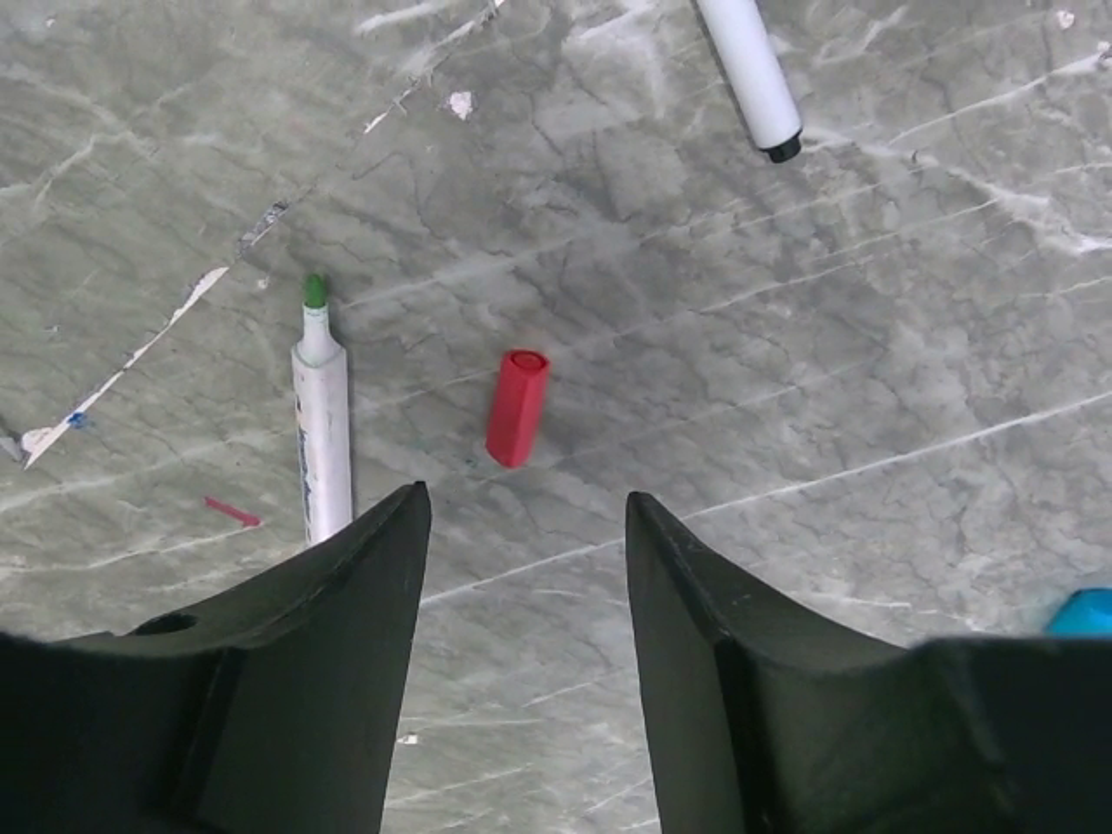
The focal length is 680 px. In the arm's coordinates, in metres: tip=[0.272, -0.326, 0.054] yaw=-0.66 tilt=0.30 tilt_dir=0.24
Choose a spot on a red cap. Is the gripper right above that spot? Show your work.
Red cap: pixel (516, 409)
Going straight down, the gripper lands at: (507, 408)
Gap right in the image ~ 0.002 m
Gap up in the image ~ 0.000 m
Image right, in the arm's axes = (cos(yaw), sin(yaw)) = (cos(-0.66), sin(-0.66)) = (0.790, -0.613)
Image up, in the arm's axes = (-sin(yaw), cos(yaw)) = (0.613, 0.790)
Move = gap right * image right + gap up * image up = 0.002 * (0.790, -0.613) + 0.000 * (0.613, 0.790) = (0.002, -0.001) m
New position = tip + move = (0.272, -0.326) + (0.002, -0.001) = (0.274, -0.327) m
Distance to move = sqrt(0.002**2 + (-0.001)**2) = 0.002 m
Lined up (within 0.02 m)? 0.002 < 0.02, so yes
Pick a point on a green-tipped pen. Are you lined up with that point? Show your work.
Green-tipped pen: pixel (317, 426)
Going straight down, the gripper lands at: (507, 408)
Gap right in the image ~ -0.048 m
Gap up in the image ~ 0.002 m
Image right, in the arm's axes = (cos(yaw), sin(yaw)) = (cos(-0.66), sin(-0.66)) = (0.790, -0.613)
Image up, in the arm's axes = (-sin(yaw), cos(yaw)) = (0.613, 0.790)
Move = gap right * image right + gap up * image up = -0.048 * (0.790, -0.613) + 0.002 * (0.613, 0.790) = (-0.037, 0.031) m
New position = tip + move = (0.272, -0.326) + (-0.037, 0.031) = (0.235, -0.295) m
Distance to move = sqrt((-0.037)**2 + 0.031**2) = 0.048 m
Lined up (within 0.02 m)? 0.048 >= 0.02, so no
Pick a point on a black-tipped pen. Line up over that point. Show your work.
Black-tipped pen: pixel (751, 73)
Going straight down, the gripper lands at: (507, 408)
Gap right in the image ~ 0.052 m
Gap up in the image ~ 0.078 m
Image right, in the arm's axes = (cos(yaw), sin(yaw)) = (cos(-0.66), sin(-0.66)) = (0.790, -0.613)
Image up, in the arm's axes = (-sin(yaw), cos(yaw)) = (0.613, 0.790)
Move = gap right * image right + gap up * image up = 0.052 * (0.790, -0.613) + 0.078 * (0.613, 0.790) = (0.089, 0.030) m
New position = tip + move = (0.272, -0.326) + (0.089, 0.030) = (0.361, -0.296) m
Distance to move = sqrt(0.089**2 + 0.030**2) = 0.094 m
Already lined up (within 0.02 m)? 0.094 >= 0.02, so no
